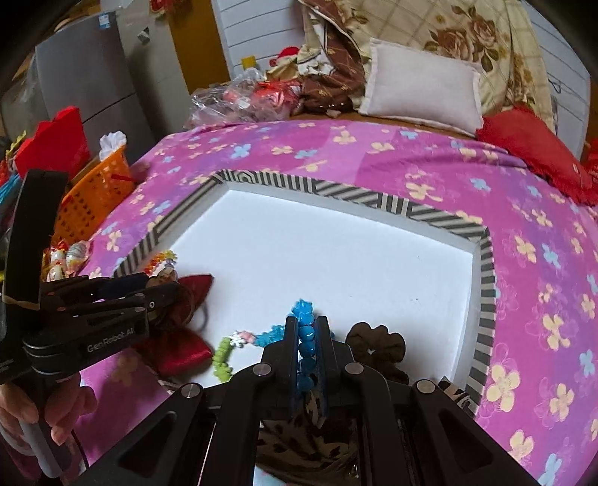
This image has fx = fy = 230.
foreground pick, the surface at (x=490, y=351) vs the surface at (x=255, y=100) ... the surface at (x=490, y=351)
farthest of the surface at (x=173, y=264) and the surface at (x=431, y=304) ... the surface at (x=173, y=264)
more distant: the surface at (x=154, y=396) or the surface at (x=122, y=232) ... the surface at (x=122, y=232)
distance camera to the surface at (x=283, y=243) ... 23 centimetres
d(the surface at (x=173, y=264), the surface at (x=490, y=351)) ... 30 centimetres
